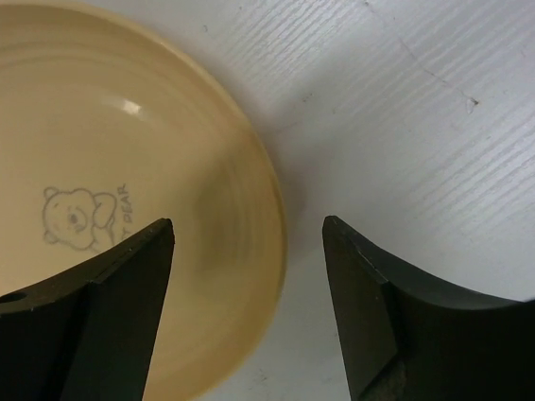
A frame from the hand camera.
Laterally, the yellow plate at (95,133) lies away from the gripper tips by 0.070 m to the left.
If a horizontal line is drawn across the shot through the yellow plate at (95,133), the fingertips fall below it.
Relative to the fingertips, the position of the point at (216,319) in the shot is lower.
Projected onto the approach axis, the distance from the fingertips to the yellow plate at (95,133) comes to 0.044 m.
